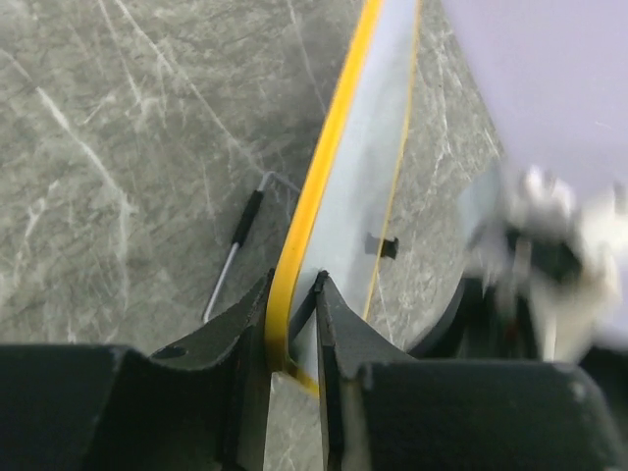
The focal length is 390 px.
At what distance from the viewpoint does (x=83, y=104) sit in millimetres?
275

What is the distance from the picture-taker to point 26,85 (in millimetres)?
255

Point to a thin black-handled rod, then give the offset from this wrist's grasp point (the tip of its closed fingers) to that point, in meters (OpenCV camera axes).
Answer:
(247,218), offset (-0.051, -0.035, 0.191)

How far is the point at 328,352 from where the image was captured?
80 mm

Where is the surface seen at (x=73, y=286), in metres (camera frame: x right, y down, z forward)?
(-0.158, 0.032, 0.252)

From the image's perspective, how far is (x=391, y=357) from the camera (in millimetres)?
74

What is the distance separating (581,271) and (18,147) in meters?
0.31

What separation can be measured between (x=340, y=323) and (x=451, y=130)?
57.3 centimetres

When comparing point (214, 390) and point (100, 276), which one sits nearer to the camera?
point (214, 390)

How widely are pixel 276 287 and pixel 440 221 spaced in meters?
0.45

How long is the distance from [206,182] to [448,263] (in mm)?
349

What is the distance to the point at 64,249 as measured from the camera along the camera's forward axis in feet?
0.83

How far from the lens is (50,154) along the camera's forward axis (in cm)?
25.7

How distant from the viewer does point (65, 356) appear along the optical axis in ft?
0.11

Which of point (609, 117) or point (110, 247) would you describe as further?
point (609, 117)

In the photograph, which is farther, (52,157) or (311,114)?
(311,114)

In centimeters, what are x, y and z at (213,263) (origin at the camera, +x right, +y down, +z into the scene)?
(-8.1, 2.1, 31.5)

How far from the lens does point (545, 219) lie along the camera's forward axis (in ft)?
0.41
